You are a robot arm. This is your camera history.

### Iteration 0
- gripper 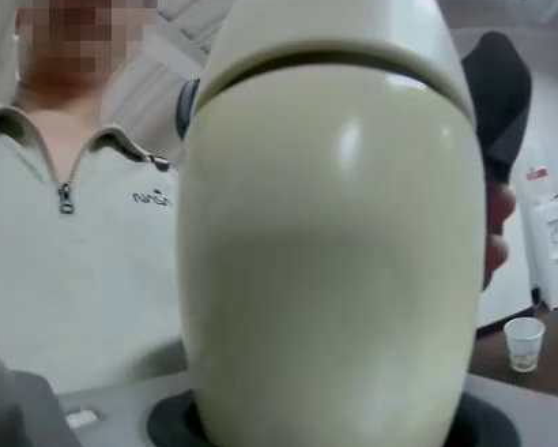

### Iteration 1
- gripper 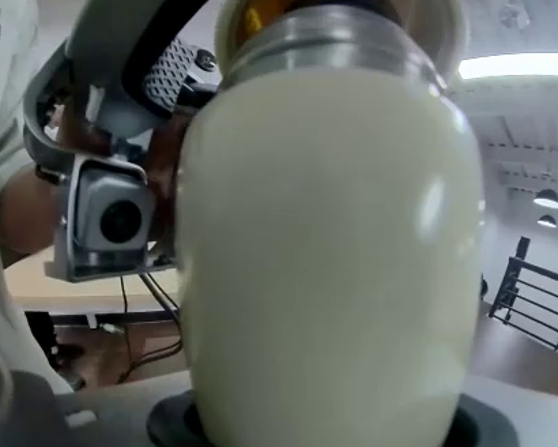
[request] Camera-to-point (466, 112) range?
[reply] Around 180.2 cm.
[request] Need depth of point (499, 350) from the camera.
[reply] 34.0 cm.
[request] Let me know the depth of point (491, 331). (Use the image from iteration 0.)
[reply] The depth is 84.8 cm.
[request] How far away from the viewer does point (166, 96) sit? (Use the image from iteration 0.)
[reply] It's roughly 186.8 cm from the lens.
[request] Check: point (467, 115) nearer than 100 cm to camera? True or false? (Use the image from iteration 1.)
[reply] false
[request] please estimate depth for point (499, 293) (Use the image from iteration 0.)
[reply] The camera is 86.3 cm from point (499, 293).
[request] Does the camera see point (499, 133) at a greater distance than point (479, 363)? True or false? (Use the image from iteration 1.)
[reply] true
